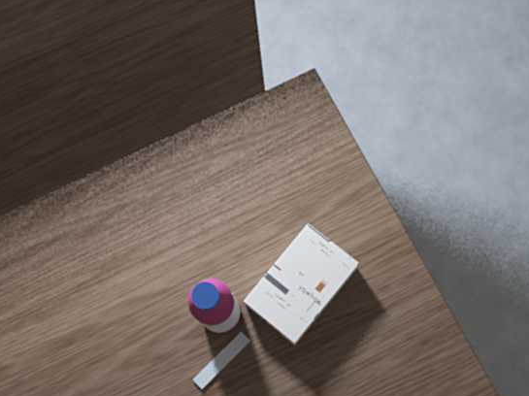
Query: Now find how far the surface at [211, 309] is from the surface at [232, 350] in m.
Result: roughly 0.147 m
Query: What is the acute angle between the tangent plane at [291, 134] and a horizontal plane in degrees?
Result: roughly 0°
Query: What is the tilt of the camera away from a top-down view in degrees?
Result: roughly 17°
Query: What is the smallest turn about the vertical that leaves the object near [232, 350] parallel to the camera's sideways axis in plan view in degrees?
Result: roughly 45°
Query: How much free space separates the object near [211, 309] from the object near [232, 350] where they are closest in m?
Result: roughly 0.010 m
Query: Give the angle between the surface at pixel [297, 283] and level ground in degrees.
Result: roughly 0°
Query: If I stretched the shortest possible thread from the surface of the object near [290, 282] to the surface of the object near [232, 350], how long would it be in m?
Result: roughly 0.030 m
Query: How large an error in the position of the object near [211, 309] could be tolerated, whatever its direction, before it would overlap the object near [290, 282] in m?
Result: roughly 0.007 m
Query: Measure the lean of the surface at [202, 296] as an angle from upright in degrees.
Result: roughly 90°
